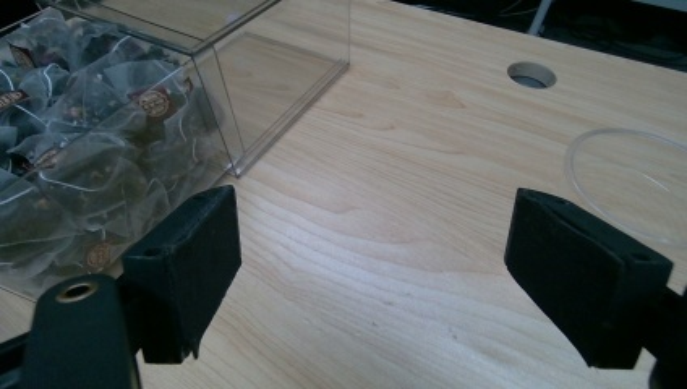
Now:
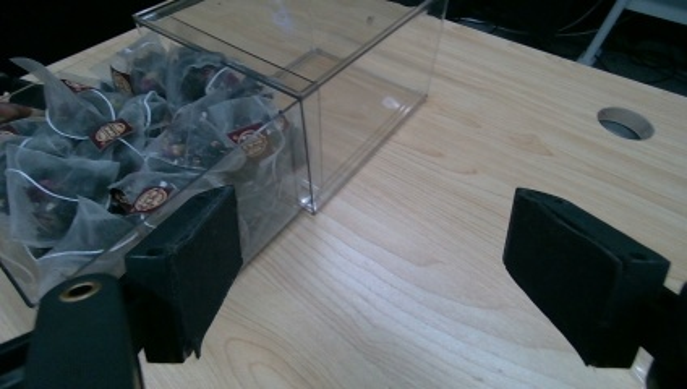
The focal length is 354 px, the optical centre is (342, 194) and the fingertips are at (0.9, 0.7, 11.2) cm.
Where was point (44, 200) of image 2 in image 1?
out of view
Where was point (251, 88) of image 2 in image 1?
[155, 55]
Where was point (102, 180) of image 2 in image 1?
[2, 146]
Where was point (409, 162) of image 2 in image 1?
[330, 125]
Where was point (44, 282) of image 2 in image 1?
out of view
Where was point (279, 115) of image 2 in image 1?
[186, 81]
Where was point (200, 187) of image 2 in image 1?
[98, 142]
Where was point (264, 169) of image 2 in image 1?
[171, 129]
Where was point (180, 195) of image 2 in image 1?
[74, 149]
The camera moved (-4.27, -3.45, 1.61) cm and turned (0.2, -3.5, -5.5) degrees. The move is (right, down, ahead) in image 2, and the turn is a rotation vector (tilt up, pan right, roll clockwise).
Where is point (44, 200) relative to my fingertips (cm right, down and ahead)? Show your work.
Same point in image 1: out of view, so can't triangulate
Estimated depth ≈ 16.6 cm
Right of the camera ≈ -14.2 cm
Down from the camera ≈ 0.3 cm
From the fingertips = (right, down, depth) - fingertips = (-14.2, 0.3, 16.6) - (0.9, 0.7, 11.2) = (-15.1, -0.4, 5.4) cm
Between the fingers? no
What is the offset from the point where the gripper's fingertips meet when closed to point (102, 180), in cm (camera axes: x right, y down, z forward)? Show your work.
Same point in image 1: (2, 146)
Lens distortion: small
Corrected for the turn = (2, 146) rotated by (-0.2, 3.5, 5.5) degrees = (47, 120)
Shift in y = 120 - 180 = -60 px
Pixels from centre = 120 - 194 = -74 px
Depth = (focal length * move down - pixels from centre * move ahead) / shift = (354 * (-3.45) - (-74) * 1.61) / (-60) = (-1221.3 - (-119.14)) / (-60) = -1102.16 / (-60) = 18.4 cm
Right of the camera ≈ -12.7 cm
Down from the camera ≈ -0.7 cm
From the fingertips = (right, down, depth) - fingertips = (-12.7, -0.7, 18.4) - (0.9, 0.7, 11.2) = (-13.6, -1.4, 7.2) cm
Between the fingers? no
